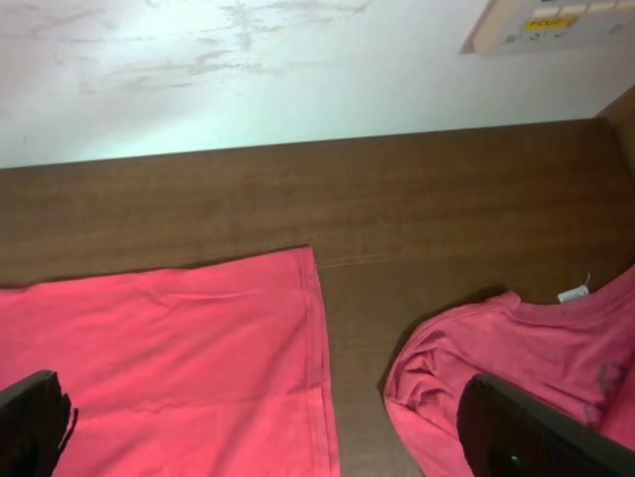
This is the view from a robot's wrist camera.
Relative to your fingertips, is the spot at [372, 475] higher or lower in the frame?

lower

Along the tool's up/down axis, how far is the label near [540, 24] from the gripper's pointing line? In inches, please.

up: 3.3

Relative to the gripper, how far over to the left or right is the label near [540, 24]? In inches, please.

right: 8.4

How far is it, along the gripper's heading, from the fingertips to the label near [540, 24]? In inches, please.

11.7

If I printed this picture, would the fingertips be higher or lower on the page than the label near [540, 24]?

lower

